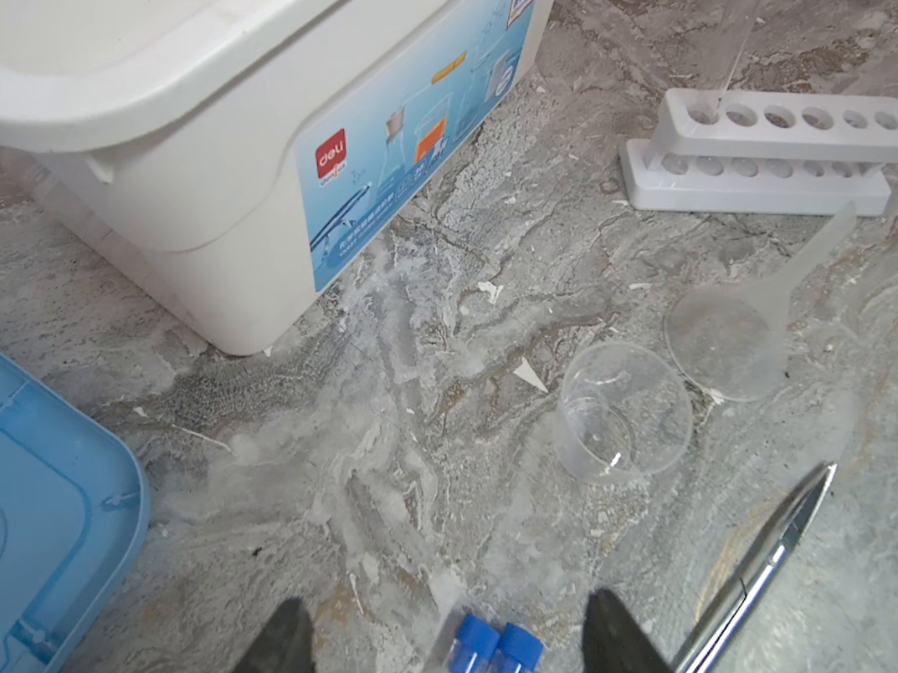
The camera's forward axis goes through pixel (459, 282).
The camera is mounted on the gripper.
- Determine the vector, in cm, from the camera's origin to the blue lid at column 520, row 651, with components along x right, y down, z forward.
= (2.9, 12.4, 21.3)
